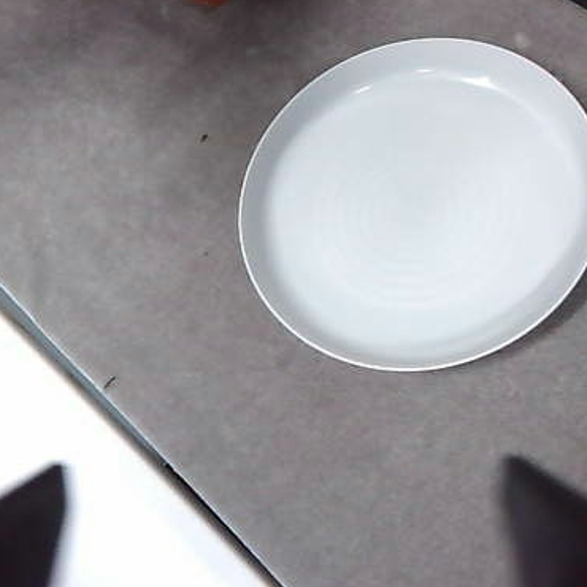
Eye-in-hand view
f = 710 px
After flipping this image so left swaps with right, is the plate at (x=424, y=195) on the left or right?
Left.

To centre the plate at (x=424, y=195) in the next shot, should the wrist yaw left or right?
Right.

